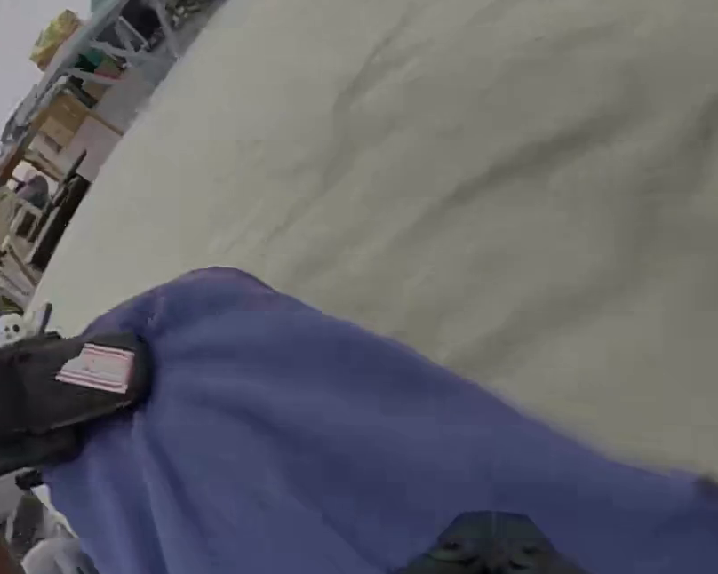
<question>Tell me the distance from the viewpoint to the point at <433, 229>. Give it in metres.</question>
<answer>0.256</answer>
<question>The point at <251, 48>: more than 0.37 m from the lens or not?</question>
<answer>Yep</answer>
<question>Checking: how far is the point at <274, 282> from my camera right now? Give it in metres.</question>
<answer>0.328</answer>
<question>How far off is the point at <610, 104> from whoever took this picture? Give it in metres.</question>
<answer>0.221</answer>
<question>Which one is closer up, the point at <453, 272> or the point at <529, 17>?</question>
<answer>point at <453, 272></answer>
